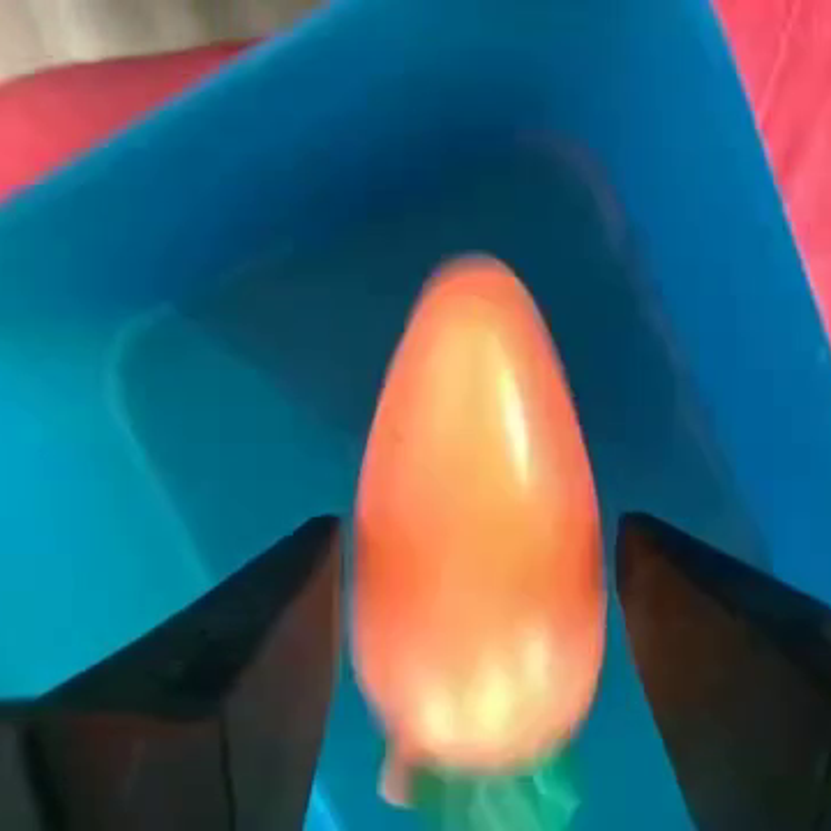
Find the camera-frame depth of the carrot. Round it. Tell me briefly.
Around 4 inches.

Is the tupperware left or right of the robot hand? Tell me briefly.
Hmm, left.

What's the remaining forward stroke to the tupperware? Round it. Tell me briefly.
Close to 1 inch.

